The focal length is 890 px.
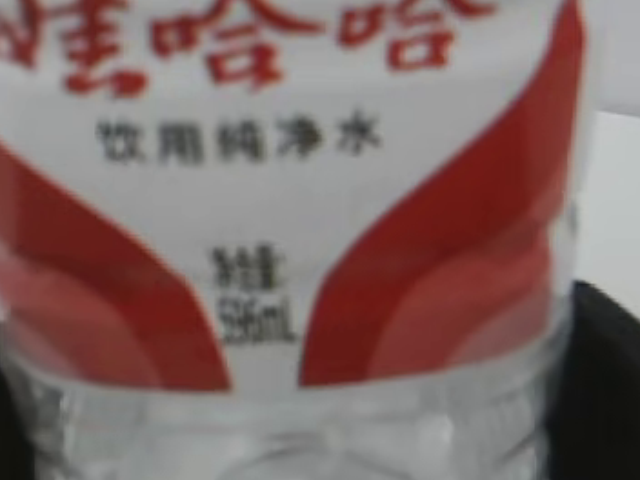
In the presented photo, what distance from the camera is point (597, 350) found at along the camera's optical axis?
10.0 centimetres

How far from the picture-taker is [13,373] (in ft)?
0.332

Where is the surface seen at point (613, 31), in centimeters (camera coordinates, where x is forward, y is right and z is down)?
(30.8, 10.2, -7.2)

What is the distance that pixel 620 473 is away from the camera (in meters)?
0.097

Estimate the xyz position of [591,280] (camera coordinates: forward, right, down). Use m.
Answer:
(0.256, 0.077, 0.011)

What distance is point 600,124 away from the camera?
1.056 ft

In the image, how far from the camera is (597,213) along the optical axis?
11.03 inches

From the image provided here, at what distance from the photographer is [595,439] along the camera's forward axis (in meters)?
0.103

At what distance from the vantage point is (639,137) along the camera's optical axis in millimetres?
314

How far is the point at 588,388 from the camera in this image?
10.3cm

